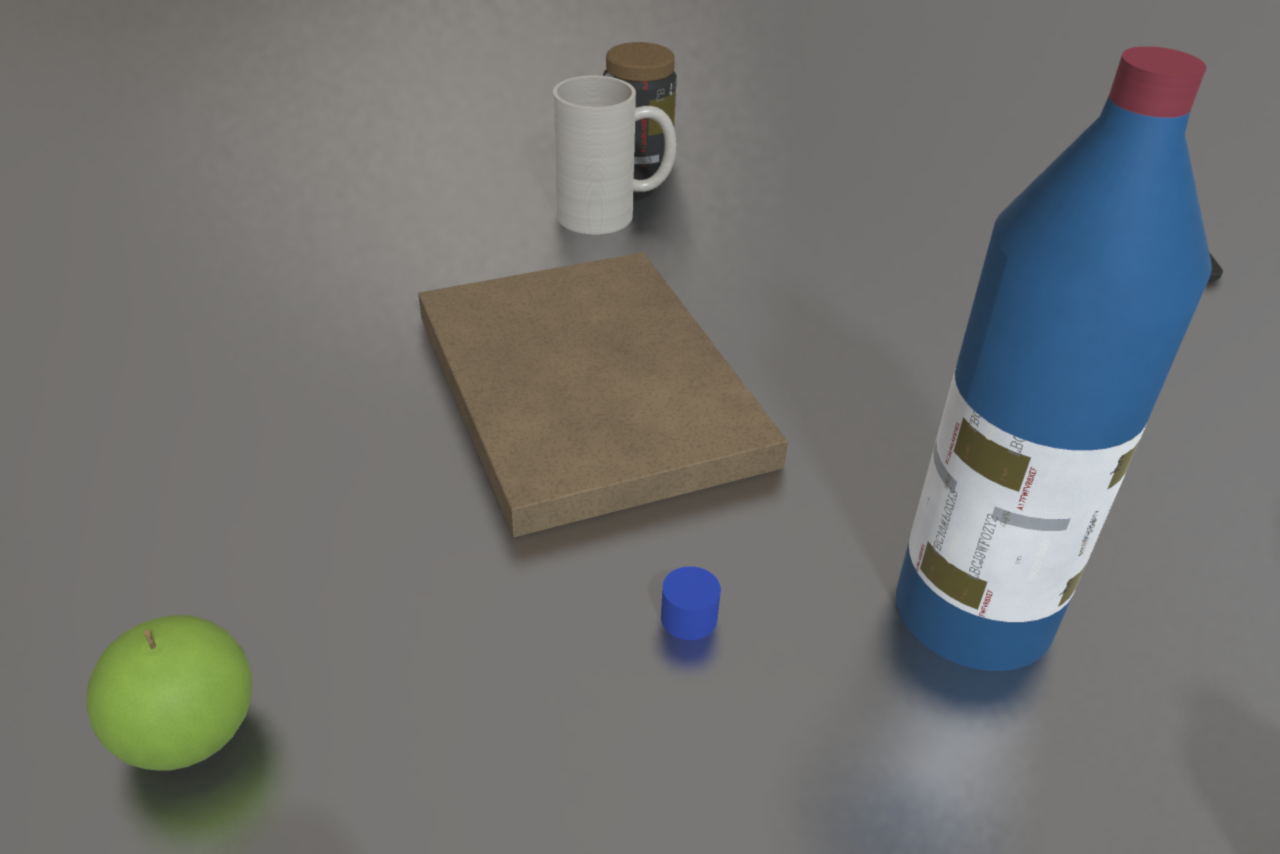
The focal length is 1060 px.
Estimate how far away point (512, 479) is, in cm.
63.4
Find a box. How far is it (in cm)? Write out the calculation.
Location: (593, 391)
Edges: (462, 415), (717, 350)
Size in pixels = sqrt((717 - 462)^2 + (415 - 350)^2) = 263 px
Physical size ≈ 18.3 cm
Distance from the camera = focal length * physical size / size in pixels = 1060 * 18.3 / 263 = 73.8 cm
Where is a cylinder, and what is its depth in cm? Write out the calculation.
Location: (690, 602)
Edges: (688, 639), (692, 566)
Size in pixels = sqrt((692 - 688)^2 + (639 - 566)^2) = 73 px
Physical size ≈ 3.9 cm
Distance from the camera = focal length * physical size / size in pixels = 1060 * 3.9 / 73 = 56.6 cm
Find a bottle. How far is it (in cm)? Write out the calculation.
Location: (1059, 373)
Edges: (970, 314), (1158, 395)
Size in pixels = sqrt((1158 - 970)^2 + (395 - 314)^2) = 205 px
Physical size ≈ 8.5 cm
Distance from the camera = focal length * physical size / size in pixels = 1060 * 8.5 / 205 = 44.0 cm
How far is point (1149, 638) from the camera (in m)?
0.584
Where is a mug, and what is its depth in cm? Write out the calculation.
Location: (601, 152)
Edges: (613, 78), (617, 230)
Size in pixels = sqrt((617 - 613)^2 + (230 - 78)^2) = 152 px
Physical size ≈ 12.5 cm
Distance from the camera = focal length * physical size / size in pixels = 1060 * 12.5 / 152 = 87.2 cm
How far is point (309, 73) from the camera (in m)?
1.163
